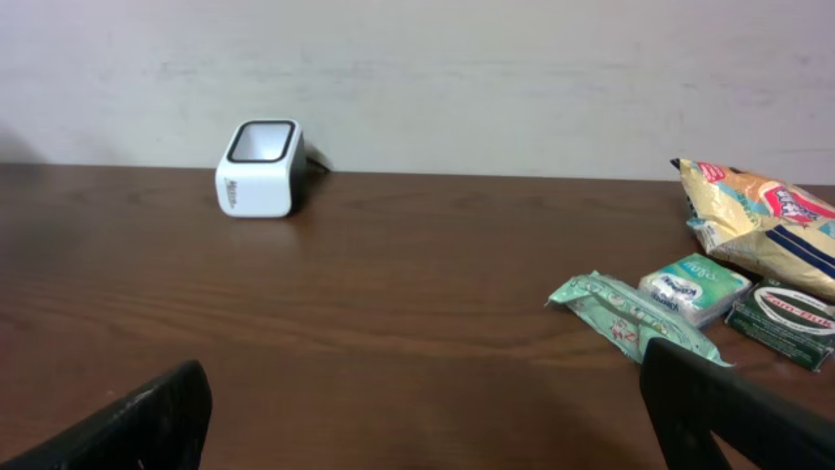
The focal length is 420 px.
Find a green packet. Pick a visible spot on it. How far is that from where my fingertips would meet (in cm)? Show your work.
Where the fingertips would meet: at (412, 388), depth ≈ 9.5 cm
Green packet: at (624, 315), depth ≈ 30.1 cm
Ahead = object depth − fingertip depth = 30.1 − 9.5 = 20.6 cm
Right of the fingertips ≈ 15.1 cm
Down from the fingertips ≈ 2.4 cm
Total distance = √(ahead² + right² + down²) = √(20.6² + 15.1² + 2.4²) = 25.7 cm
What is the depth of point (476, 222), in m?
0.489
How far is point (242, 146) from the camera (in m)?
0.511
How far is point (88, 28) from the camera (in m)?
0.563
